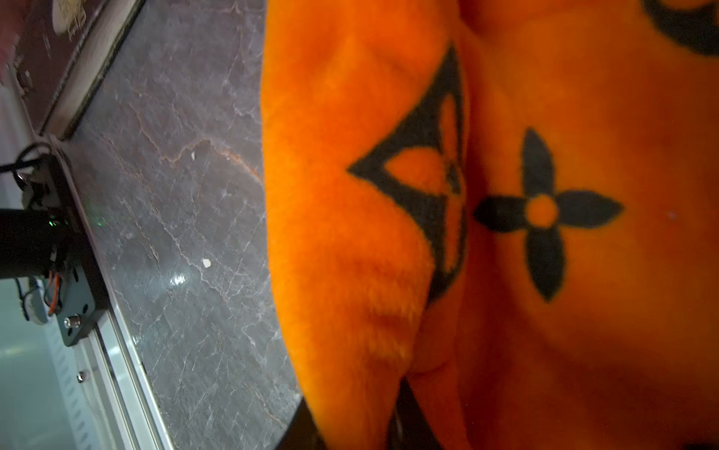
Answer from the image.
> Before approaching the dark book, how far must I move horizontally and vertically to be lined up?
Left: 28.2 cm, up: 13.3 cm.
> Would the gripper still be short of the dark book after advancing 31 cm in the direction it points?
No.
